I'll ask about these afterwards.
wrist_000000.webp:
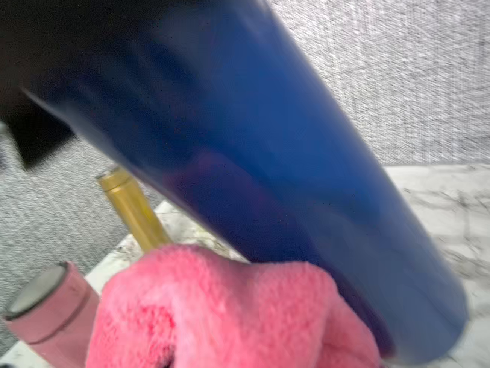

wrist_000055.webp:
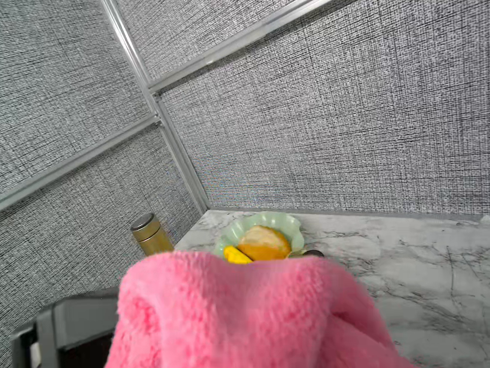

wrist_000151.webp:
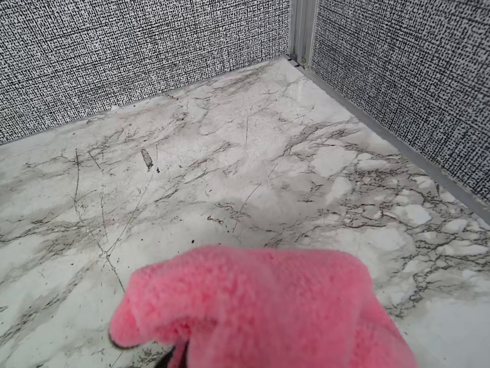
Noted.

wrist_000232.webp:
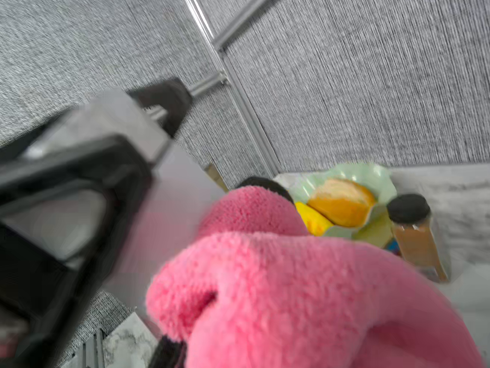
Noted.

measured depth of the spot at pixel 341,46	58.1 centimeters
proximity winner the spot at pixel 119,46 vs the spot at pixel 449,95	The spot at pixel 449,95
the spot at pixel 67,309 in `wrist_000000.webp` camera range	21.5 centimeters
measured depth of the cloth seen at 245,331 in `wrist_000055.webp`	5.8 centimeters
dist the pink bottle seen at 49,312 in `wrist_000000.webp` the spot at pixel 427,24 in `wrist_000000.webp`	61.6 centimeters
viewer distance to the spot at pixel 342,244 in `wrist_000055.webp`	60.5 centimeters
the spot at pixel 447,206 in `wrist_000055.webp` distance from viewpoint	55.8 centimeters
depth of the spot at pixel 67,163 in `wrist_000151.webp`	35.2 centimeters
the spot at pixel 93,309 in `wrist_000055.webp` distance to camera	11.1 centimeters
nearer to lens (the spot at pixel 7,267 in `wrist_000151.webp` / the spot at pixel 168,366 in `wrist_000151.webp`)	The spot at pixel 168,366 in `wrist_000151.webp`
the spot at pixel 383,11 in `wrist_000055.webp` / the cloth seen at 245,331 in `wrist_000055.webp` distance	56.1 centimeters
